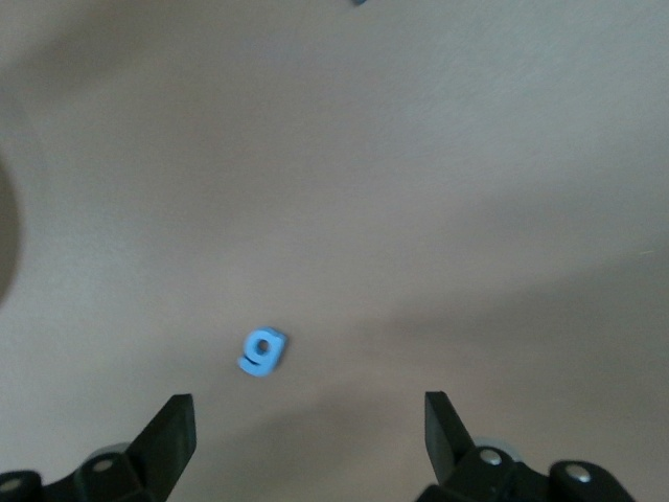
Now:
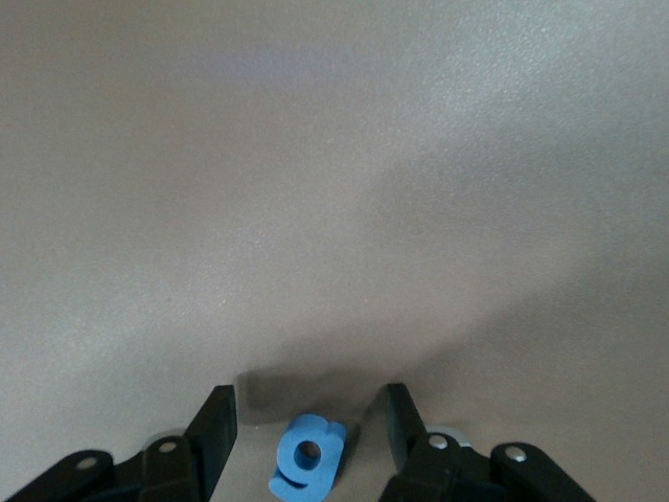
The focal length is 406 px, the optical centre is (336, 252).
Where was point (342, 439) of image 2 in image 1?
[283, 341]
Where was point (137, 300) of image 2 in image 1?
[177, 252]
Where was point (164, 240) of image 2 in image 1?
[198, 219]
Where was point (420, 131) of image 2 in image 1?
[349, 180]
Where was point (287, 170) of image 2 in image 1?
[274, 191]
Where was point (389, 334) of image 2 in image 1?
[318, 288]
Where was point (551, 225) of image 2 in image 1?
[411, 241]
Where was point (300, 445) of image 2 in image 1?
[258, 341]
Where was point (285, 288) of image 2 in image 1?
[264, 256]
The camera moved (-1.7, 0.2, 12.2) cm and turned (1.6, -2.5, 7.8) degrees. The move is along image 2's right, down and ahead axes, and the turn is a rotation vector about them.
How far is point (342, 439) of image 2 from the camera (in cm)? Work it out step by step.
Same point in image 1: (283, 341)
Lens distortion: small
With the camera's turn undone = (283, 341) rotated by (-1.6, 2.5, -7.8) degrees = (314, 358)
Shift in y = 358 - 439 = -81 px
Pixels from centre = 358 - 252 = 106 px
Depth = (focal length * move down - pixels from centre * move ahead) / shift = (406 * 0.2 - 106 * 12.2) / (-81) = (81.2 - 1293.2) / (-81) = -1212 / (-81) = 15.0 cm
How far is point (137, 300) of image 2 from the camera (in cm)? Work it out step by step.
Same point in image 1: (177, 252)
Lens distortion: small
With the camera's turn undone = (177, 252) rotated by (-1.6, 2.5, -7.8) degrees = (199, 283)
Shift in x = 199 - 137 = 62 px
Pixels from centre = 199 - 336 = -137 px
Depth = (focal length * move right - pixels from centre * move ahead) / shift = (406 * (-1.7) - (-137) * 12.2) / 62 = (-690.2 - (-1671.4)) / 62 = 981.2 / 62 = 15.8 cm
